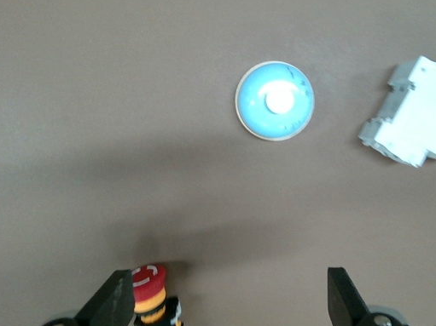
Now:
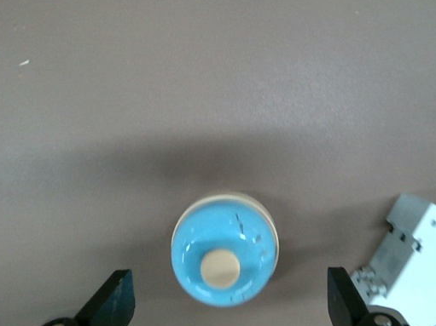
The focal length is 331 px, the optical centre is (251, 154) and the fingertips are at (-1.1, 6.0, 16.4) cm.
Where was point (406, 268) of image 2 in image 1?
[403, 102]
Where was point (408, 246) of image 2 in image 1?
[404, 90]
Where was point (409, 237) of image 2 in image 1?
[406, 83]
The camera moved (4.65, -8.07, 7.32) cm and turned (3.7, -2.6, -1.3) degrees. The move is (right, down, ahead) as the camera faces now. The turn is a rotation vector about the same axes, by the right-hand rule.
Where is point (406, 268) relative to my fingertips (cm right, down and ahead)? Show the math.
Match in image 1: (403, 102)
Lens distortion: small
Without the rotation = (403, 102) rotated by (-3.7, 2.6, 1.3) degrees = (421, 126)
Shift in y = 126 - 268 = -142 px
Pixels from centre = 126 - 154 = -28 px
Depth = (focal length * move down - pixels from centre * move ahead) / shift = (331 * (-8.07) - (-28) * 7.32) / (-142) = (-2671.17 - (-204.96)) / (-142) = -2466.21 / (-142) = 17.4 cm
Right of the camera = (x - centre x) * depth / focal length = (406 - 251) * 17.4 / 331 = 8.1 cm
Down from the camera = (y - centre y) * depth / focal length = (268 - 154) * 17.4 / 331 = 6.0 cm
Offset = (right, down, depth) - fingertips = (8.1, 6.0, 17.4) - (-1.1, 6.0, 16.4) = (9.2, 0.0, 1.0) cm
Is that point where the fingertips would close? no
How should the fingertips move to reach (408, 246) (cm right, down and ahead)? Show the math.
Match in image 1: (404, 90)
Lens distortion: small
Without the rotation = (404, 90) rotated by (-3.7, 2.6, 1.3) degrees = (422, 114)
Shift in y = 114 - 246 = -132 px
Pixels from centre = 114 - 154 = -40 px
Depth = (focal length * move down - pixels from centre * move ahead) / shift = (331 * (-8.07) - (-40) * 7.32) / (-132) = (-2671.17 - (-292.8)) / (-132) = -2378.37 / (-132) = 18.0 cm
Right of the camera = (x - centre x) * depth / focal length = (408 - 251) * 18.0 / 331 = 8.5 cm
Down from the camera = (y - centre y) * depth / focal length = (246 - 154) * 18.0 / 331 = 5.0 cm
Offset = (right, down, depth) - fingertips = (8.5, 5.0, 18.0) - (-1.1, 6.0, 16.4) = (9.6, -1.0, 1.6) cm
Is that point where the fingertips would close? no
